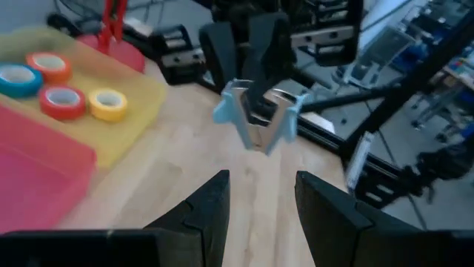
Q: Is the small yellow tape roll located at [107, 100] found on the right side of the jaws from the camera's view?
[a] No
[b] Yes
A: a
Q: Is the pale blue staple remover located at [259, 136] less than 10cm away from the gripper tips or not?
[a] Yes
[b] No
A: a
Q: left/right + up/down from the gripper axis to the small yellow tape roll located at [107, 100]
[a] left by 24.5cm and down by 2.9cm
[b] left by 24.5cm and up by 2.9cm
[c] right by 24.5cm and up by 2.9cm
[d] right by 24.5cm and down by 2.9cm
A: a
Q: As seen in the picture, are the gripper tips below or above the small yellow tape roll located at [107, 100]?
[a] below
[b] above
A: a
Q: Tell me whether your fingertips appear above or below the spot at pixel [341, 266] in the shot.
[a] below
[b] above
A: b
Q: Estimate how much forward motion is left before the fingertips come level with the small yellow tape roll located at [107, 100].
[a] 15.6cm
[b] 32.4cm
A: b
